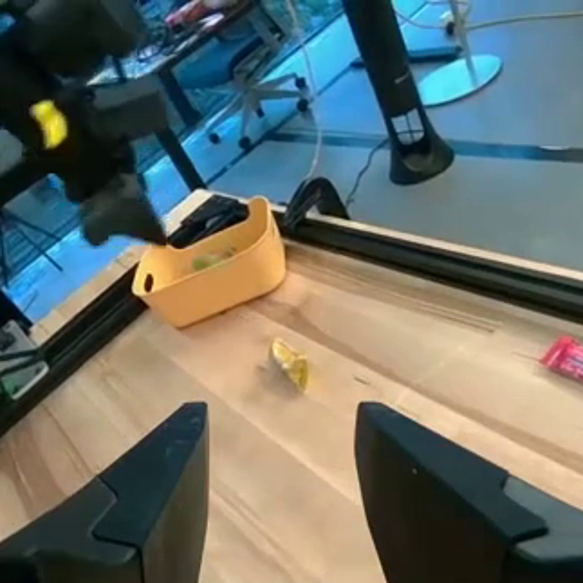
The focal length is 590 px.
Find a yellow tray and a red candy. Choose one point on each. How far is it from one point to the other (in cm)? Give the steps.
Yellow tray: pixel (194, 280), depth ≈ 56.6 cm
Red candy: pixel (571, 360), depth ≈ 35.8 cm
Gap in the image plane ≈ 25.3 cm
Depth gap = 56.6 − 35.8 = 20.8 cm
Straight-line distance = √(gap in the image plane² + depth gap²) = √(25.3² + 20.8²) = 32.8 cm
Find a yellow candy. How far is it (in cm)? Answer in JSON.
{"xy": [289, 360], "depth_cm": 47.3}
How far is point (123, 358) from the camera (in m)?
0.626
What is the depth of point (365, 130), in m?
2.803
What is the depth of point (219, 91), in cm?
349.3
